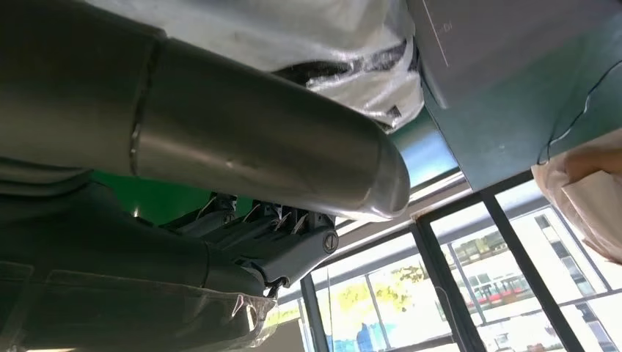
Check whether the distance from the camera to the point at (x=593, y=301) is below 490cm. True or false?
true

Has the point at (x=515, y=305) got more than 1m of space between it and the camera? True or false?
true

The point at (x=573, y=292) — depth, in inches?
approximately 95.0in

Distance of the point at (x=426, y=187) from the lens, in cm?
approximately 74.8cm

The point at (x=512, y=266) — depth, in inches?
approximately 104.8in

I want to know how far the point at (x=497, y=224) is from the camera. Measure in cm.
approximately 277.1cm

